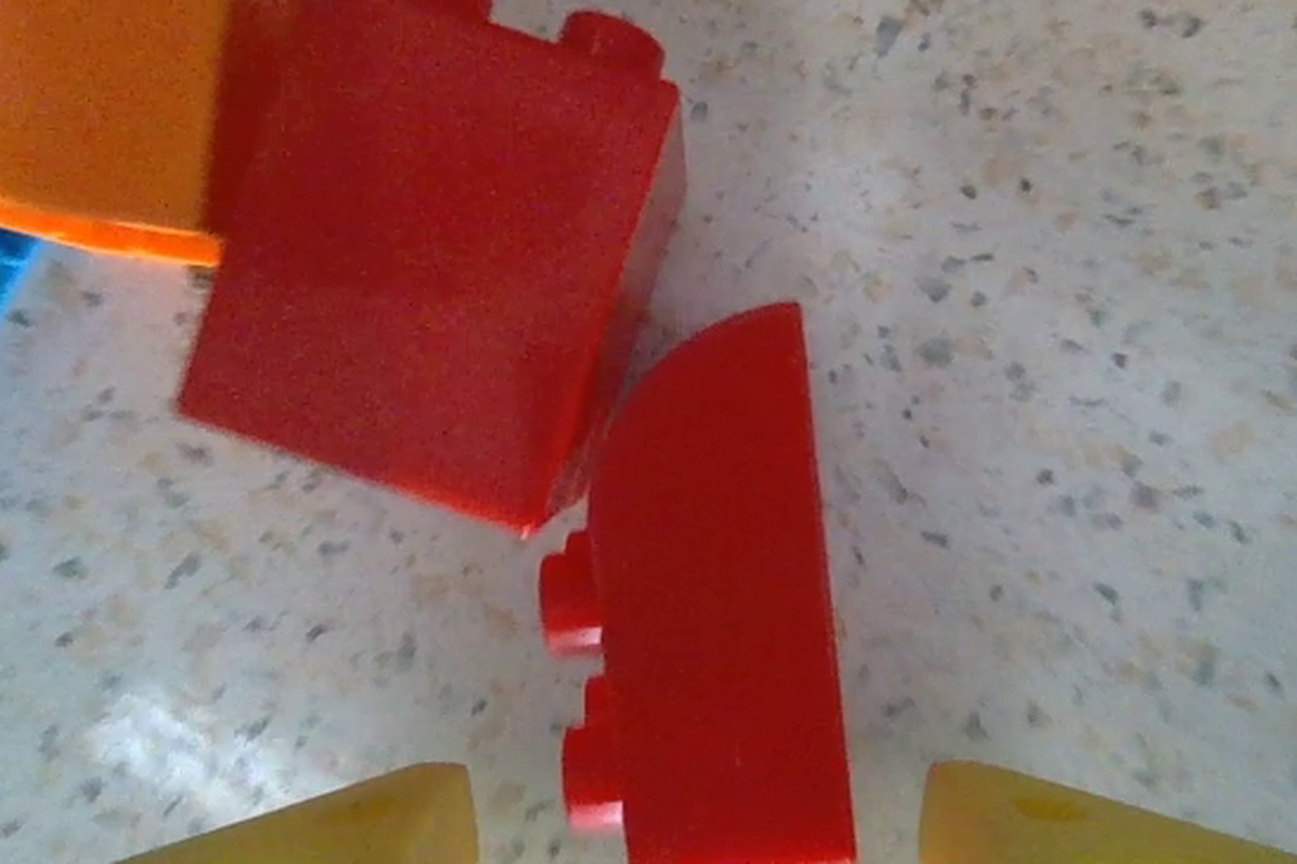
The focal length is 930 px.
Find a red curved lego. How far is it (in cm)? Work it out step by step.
Location: (715, 600)
Endpoints: (543, 620), (830, 591)
Size in pixels = sqrt((830 - 543)^2 + (620 - 591)^2) = 288 px
True size ≈ 2.5 cm
Depth = focal length * true size / size in pixels = 930 * 2.5 / 288 = 8.1 cm
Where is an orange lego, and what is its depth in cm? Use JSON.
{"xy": [76, 53], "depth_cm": 7.4}
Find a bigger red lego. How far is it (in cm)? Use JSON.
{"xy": [431, 268], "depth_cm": 7.4}
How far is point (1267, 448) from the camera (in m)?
0.104
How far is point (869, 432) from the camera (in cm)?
10.5
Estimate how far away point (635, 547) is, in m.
0.075
